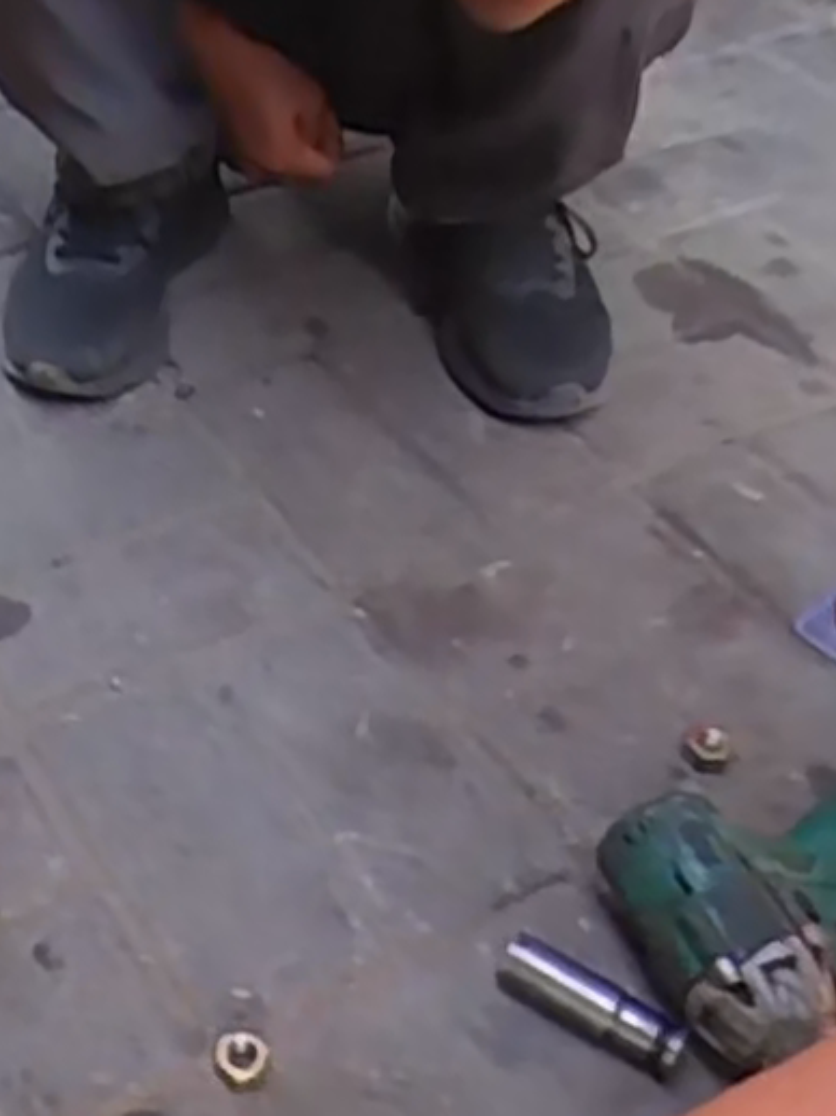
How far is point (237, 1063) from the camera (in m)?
0.591
